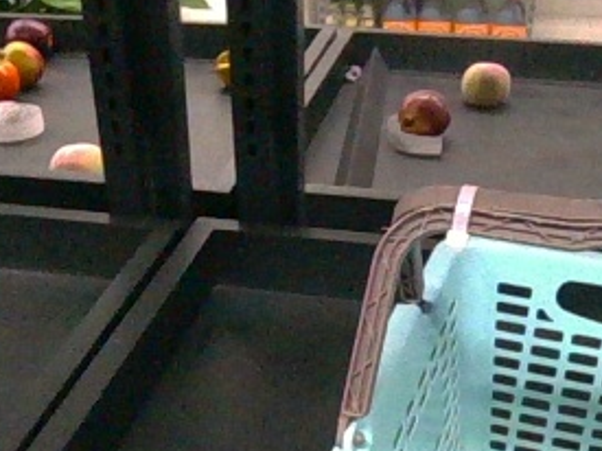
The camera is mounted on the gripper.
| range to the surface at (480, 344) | 25.3 in. |
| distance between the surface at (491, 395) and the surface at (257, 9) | 17.5 in. |
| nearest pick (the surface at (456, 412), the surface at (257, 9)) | The surface at (456, 412). |
